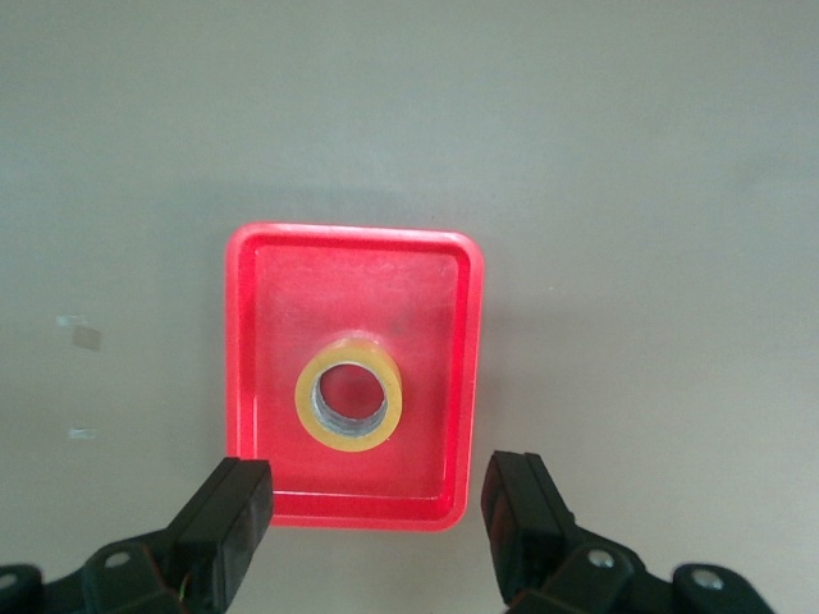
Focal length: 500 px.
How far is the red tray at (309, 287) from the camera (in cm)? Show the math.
Actual size ≈ 32.9 cm
Edge pixels: (341, 526), (356, 227)
Apparent size = sqrt((356 - 341)^2 + (526 - 227)^2) = 299 px
Distance from the camera = focal length * actual size / apparent size = 500 * 32.9 / 299 = 55.0 cm
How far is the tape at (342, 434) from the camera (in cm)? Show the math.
Actual size ≈ 11.4 cm
Edge pixels: (348, 338), (348, 450)
Apparent size = 450 - 338 = 112 px
Distance from the camera = focal length * actual size / apparent size = 500 * 11.4 / 112 = 50.9 cm
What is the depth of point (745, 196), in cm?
52.9
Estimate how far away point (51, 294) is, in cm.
53.8
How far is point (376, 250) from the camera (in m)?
0.533
